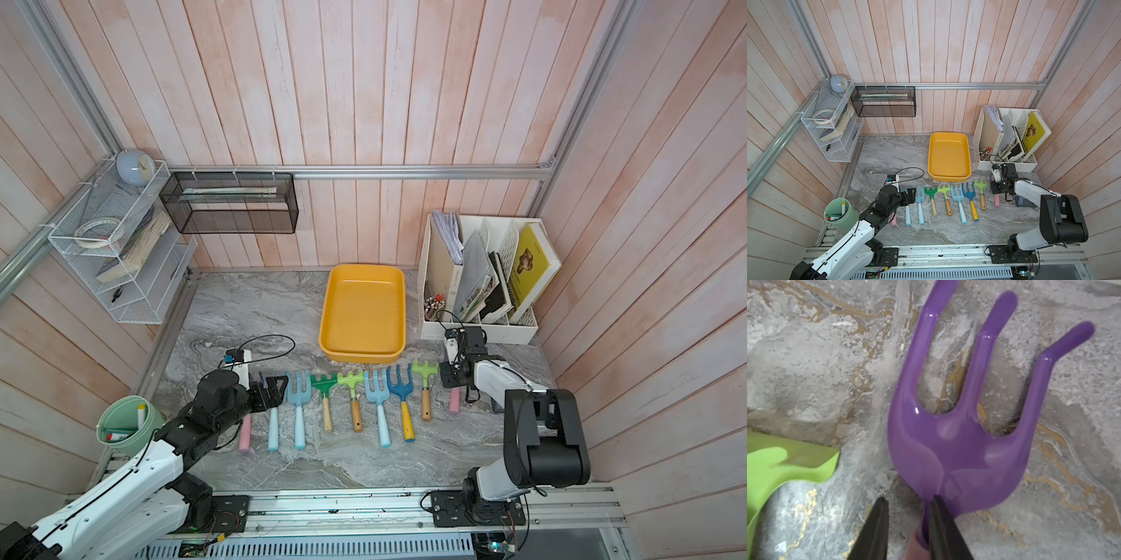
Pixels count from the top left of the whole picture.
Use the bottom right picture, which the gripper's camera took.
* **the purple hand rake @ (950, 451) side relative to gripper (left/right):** right
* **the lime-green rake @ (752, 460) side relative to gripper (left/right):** left
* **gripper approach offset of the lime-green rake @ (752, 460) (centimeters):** 0.9
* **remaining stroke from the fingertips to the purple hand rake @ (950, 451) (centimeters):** 1.5
